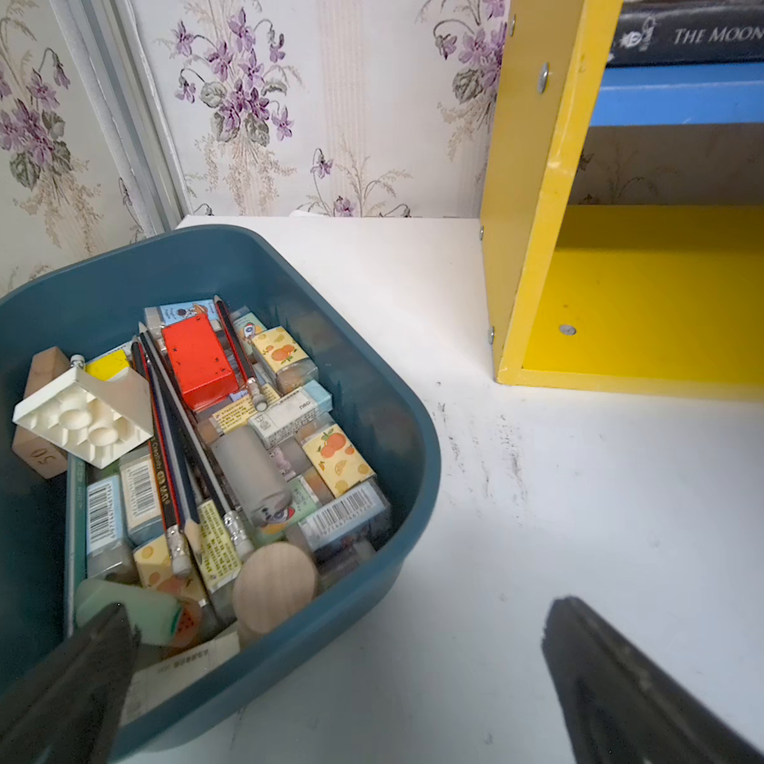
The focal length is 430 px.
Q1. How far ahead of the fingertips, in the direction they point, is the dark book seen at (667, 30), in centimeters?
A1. The dark book seen at (667, 30): 12.8 cm.

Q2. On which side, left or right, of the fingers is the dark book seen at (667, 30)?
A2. Right, that's it.

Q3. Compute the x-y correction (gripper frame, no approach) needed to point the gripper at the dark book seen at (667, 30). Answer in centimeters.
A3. Move 11.7 cm right and 12.3 cm up.

